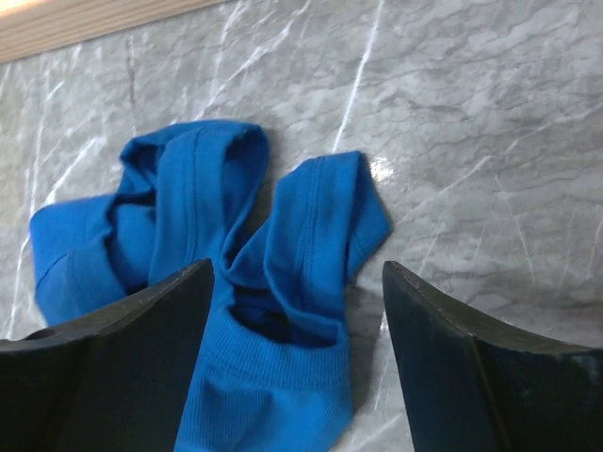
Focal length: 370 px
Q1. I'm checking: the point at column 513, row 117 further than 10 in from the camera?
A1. No.

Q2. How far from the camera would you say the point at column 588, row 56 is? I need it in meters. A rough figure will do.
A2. 0.17 m.

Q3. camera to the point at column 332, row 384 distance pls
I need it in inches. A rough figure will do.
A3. 8 in.

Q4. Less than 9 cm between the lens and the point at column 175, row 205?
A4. No.

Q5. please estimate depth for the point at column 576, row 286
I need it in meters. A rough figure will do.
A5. 0.18 m.

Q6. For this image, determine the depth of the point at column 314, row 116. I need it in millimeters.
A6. 233 mm.

